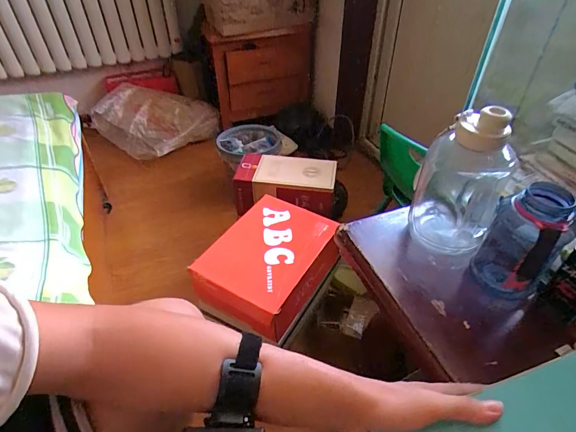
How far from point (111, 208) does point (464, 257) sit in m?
1.297

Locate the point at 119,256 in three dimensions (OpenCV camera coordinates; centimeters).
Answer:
(-59.5, 14.2, 126.9)

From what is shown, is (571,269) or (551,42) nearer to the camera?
(571,269)

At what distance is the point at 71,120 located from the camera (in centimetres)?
113.4

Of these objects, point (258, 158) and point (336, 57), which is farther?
point (336, 57)

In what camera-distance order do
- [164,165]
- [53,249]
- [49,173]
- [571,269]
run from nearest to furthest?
[571,269] → [53,249] → [49,173] → [164,165]

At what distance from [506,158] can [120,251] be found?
47.49 inches

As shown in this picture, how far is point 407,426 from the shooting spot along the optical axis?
12.57 inches

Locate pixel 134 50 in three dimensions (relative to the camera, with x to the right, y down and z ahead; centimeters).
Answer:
(-74.6, -80.2, 174.7)

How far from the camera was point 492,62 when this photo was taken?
55.5 centimetres

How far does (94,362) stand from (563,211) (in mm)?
540

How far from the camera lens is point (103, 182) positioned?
1.468 metres

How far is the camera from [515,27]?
1.697ft

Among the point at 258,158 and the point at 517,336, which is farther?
the point at 258,158

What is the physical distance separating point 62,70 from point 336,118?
126.9 cm

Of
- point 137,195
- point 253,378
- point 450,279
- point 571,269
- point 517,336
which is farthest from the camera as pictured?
point 137,195

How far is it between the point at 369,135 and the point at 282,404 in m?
1.786

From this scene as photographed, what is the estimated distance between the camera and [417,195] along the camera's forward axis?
2.030ft

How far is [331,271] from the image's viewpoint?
94.0cm

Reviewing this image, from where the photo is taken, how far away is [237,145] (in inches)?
53.90

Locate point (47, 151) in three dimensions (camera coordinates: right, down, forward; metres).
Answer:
(-0.647, -0.173, 0.969)

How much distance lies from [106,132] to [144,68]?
1.276ft

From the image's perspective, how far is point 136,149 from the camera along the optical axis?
1.643m
